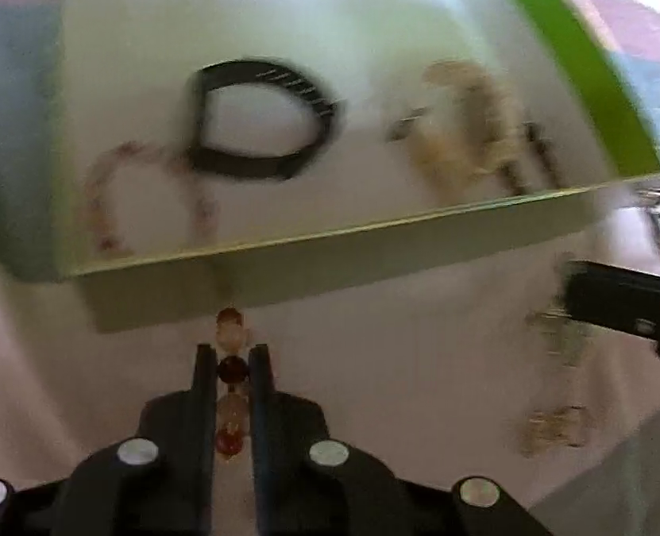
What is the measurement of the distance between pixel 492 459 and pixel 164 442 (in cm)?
16.6

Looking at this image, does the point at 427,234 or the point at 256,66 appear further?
the point at 256,66

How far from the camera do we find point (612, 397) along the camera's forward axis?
0.24 m

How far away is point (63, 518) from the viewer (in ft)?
0.19

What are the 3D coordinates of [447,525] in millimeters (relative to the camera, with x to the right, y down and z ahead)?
(22, 43, 73)

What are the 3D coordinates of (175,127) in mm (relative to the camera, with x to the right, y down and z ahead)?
(-65, -60, 195)

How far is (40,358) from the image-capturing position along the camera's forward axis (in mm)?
147

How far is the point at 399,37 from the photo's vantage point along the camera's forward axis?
0.27m

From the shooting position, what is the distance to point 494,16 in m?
0.29

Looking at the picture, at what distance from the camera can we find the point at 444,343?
0.21 metres

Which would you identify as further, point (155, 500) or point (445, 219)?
point (445, 219)

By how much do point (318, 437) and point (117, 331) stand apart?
4.04 inches

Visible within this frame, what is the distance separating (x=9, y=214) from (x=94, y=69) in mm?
80

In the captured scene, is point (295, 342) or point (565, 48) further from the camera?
point (565, 48)

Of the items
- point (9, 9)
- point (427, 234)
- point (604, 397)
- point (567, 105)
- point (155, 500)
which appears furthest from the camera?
point (567, 105)

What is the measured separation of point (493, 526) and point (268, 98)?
20.1 centimetres

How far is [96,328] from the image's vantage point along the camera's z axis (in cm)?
15.1

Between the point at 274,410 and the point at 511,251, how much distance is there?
187mm

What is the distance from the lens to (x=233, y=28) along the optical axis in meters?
0.23

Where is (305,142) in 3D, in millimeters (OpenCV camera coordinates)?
(-10, -57, 217)

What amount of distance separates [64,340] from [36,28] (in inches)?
6.24

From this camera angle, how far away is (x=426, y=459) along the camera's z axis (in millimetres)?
189

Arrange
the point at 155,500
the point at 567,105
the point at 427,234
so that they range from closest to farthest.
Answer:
the point at 155,500 → the point at 427,234 → the point at 567,105
